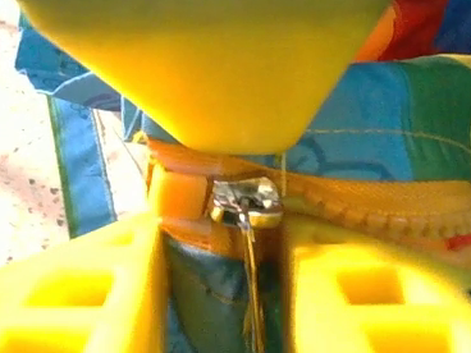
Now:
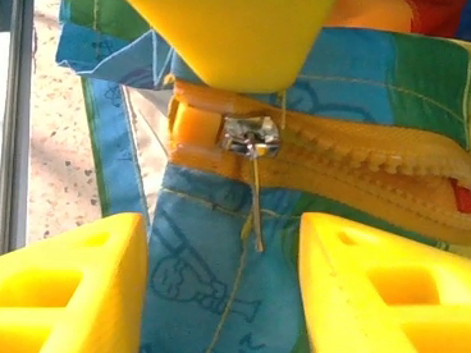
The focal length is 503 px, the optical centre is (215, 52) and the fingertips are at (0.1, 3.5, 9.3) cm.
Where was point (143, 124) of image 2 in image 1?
[113, 136]
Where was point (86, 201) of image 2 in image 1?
[52, 222]
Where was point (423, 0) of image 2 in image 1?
[405, 0]
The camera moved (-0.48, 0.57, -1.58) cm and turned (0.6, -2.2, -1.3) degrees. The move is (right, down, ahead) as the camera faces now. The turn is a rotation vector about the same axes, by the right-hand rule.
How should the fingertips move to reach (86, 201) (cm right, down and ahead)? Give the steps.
Same point in image 1: (52, 222)
Lens distortion: small
Without the rotation = (52, 222) rotated by (-0.6, 2.2, 1.3) degrees = (69, 222)
Parallax in y = 222 - 201 = 21 px
Pixels from centre = 222 - 52 = 170 px
Depth = (focal length × move down - pixels from centre × move ahead) / parallax = (503 × 0.57 - 170 × (-1.58)) / 21 = (286.71 - (-268.6)) / 21 = 555.31 / 21 = 26.4 cm
Right of the camera = (x - centre x) × depth / focal length = (86 - 215) × 26.4 / 503 = -6.8 cm
Down from the camera = (y - centre y) × depth / focal length = (201 - 52) × 26.4 / 503 = 7.8 cm
From the fingertips = (right, down, depth) - fingertips = (-6.8, 7.8, 26.4) - (0.1, 3.5, 9.3) = (-6.9, 4.3, 17.1) cm
If I closed now, would that point be between the fingertips? no
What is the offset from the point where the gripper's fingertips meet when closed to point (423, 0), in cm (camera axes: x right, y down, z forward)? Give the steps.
Same point in image 1: (405, 0)
Lens distortion: small
Without the rotation = (405, 0) rotated by (-0.6, 2.2, 1.3) degrees = (428, 9)
Parallax in y = 9 - 0 = 9 px, too small to triangulate
Estimated depth ≈ 31.7 cm
Right of the camera = (x - centre x) × depth / focal length = (423 - 215) × 31.7 / 503 = 13.1 cm
Down from the camera = (y - centre y) × depth / focal length = (0 - 52) × 31.7 / 503 = -3.3 cm
From the fingertips = (right, down, depth) - fingertips = (13.1, -3.3, 31.7) - (0.1, 3.5, 9.3) = (13.0, -6.8, 22.4) cm
If I closed now, would that point be between the fingertips? no
